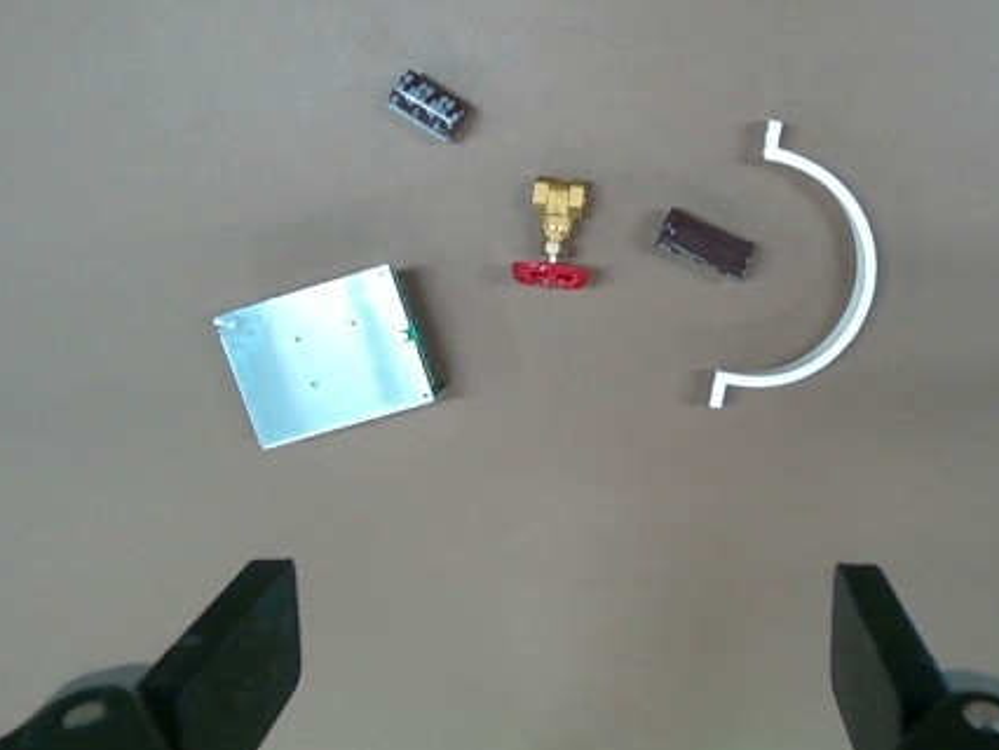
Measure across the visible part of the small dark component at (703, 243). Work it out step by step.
True size ≈ 6.3 cm
Endpoints: (662, 226), (748, 261)
Size in pixels = sqrt((748 - 662)^2 + (261 - 226)^2) = 93 px
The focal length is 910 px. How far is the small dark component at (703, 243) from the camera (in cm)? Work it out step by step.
Distance from the camera = focal length * true size / size in pixels = 910 * 6.3 / 93 = 61.6 cm
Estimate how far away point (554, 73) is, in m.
0.62
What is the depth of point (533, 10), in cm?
61.3
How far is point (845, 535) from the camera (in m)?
0.66
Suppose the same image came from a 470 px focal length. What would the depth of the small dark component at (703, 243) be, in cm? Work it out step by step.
Distance from the camera = focal length * true size / size in pixels = 470 * 6.3 / 93 = 31.8 cm
